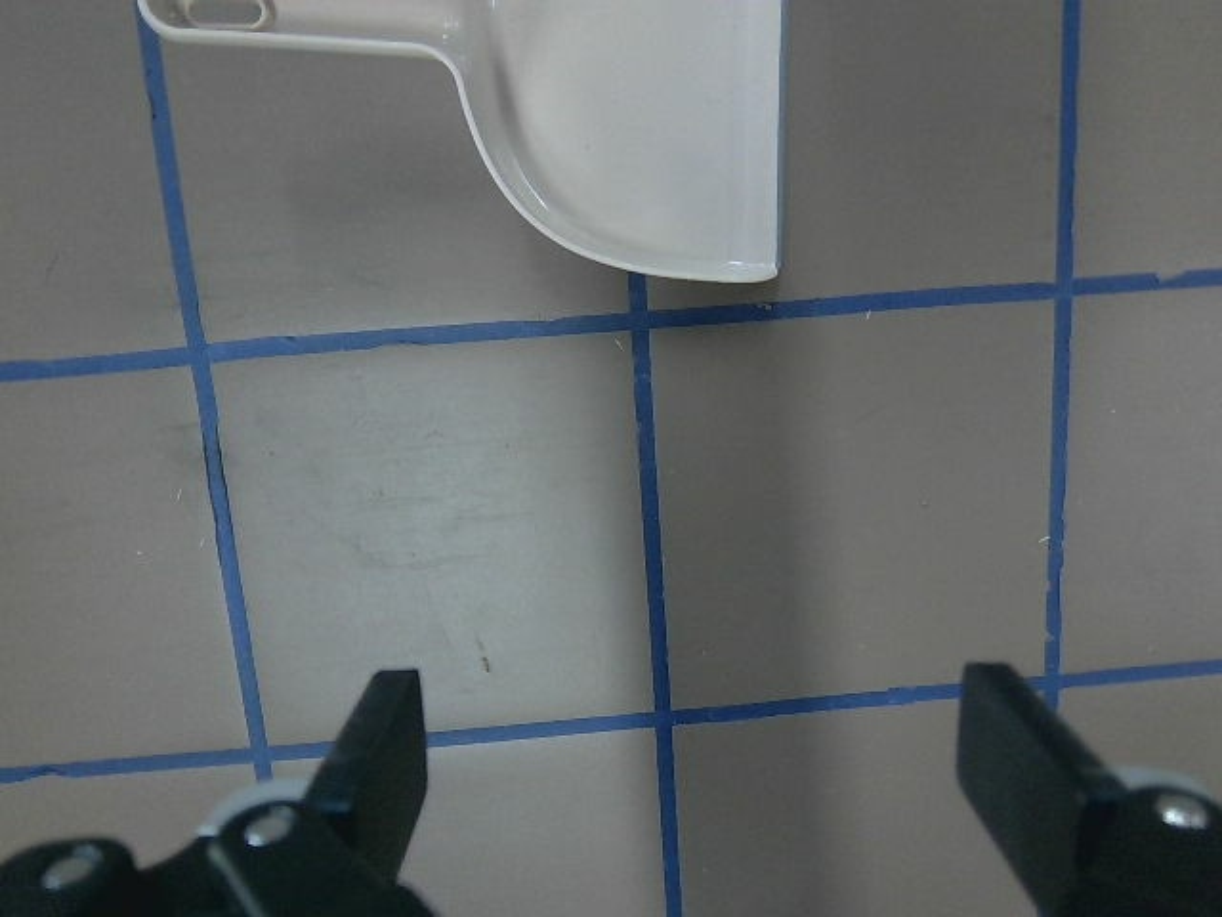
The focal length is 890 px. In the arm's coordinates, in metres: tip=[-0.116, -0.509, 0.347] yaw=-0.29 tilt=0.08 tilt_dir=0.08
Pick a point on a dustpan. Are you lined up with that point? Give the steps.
Dustpan: at (625, 115)
Going straight down, the gripper lands at: (617, 417)
Offset right in the picture ≈ 0.007 m
Offset up in the picture ≈ 0.159 m
Picture right, in the arm's axes = (cos(yaw), sin(yaw)) = (cos(-0.29), sin(-0.29)) = (0.958, -0.286)
Picture up, in the arm's axes = (-sin(yaw), cos(yaw)) = (0.286, 0.958)
Move = offset right × picture right + offset up × picture up = 0.007 × (0.958, -0.286) + 0.159 × (0.286, 0.958) = (0.052, 0.150) m
New position = tip + move = (-0.116, -0.509) + (0.052, 0.150) = (-0.064, -0.359) m
Distance to move = √(0.052² + 0.150²) = 0.159 m
Lined up (within 0.02 m)? 0.159 ≥ 0.02, so no
